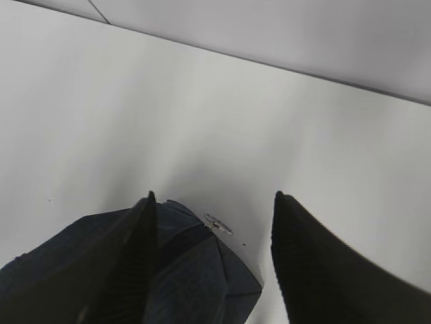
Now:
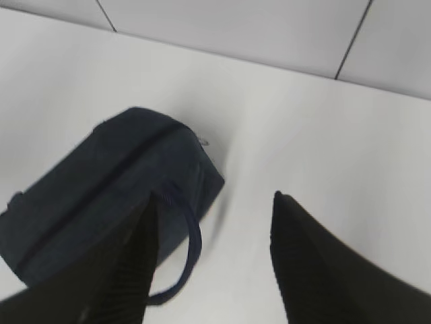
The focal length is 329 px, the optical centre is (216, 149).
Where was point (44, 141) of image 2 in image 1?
[8, 188]
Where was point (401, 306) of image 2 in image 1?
on the gripper
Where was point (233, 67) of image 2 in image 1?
[275, 86]
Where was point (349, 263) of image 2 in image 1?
on the gripper
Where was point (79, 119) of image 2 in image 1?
[51, 158]
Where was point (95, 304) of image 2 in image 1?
on the gripper
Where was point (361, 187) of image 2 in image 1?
out of view
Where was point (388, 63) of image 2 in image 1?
out of view
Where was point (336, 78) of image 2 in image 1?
out of view
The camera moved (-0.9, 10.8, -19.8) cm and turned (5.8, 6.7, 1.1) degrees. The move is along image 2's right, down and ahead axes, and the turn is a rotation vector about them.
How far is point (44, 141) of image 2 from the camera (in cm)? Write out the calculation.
Match in image 1: (8, 188)
Lens distortion: small
With the camera's turn undone = (8, 188) rotated by (-5.8, -6.7, -1.1) degrees = (-54, 232)
Disparity in x = -54 − 44 = -98 px
Pixels from centre = -54 − 216 = -270 px
Depth = (focal length × move right − pixels from centre × move ahead) ÷ disparity = (329 × (-0.9) − (-270) × (-19.8)) ÷ (-98) = (-296.1 − 5346) ÷ (-98) = -5642.1 ÷ (-98) = 57.6 cm
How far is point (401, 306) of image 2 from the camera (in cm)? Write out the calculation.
Match in image 1: it moves with the camera, so can't triangulate
Depth ≈ 5.9 cm
